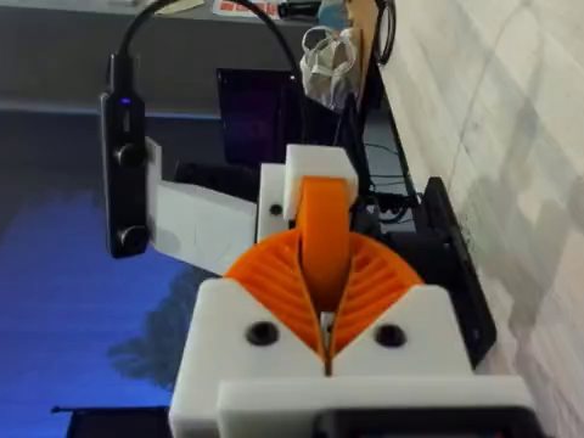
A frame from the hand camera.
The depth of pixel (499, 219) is 0.4 meters.
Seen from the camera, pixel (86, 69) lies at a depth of 2.9 meters.
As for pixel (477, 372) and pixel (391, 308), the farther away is pixel (477, 372).
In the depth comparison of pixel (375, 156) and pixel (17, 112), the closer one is pixel (375, 156).
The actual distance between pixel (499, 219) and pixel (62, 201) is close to 2.8 meters.
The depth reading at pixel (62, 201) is 2.7 meters.
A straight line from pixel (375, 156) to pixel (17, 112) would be 2.4 meters long.
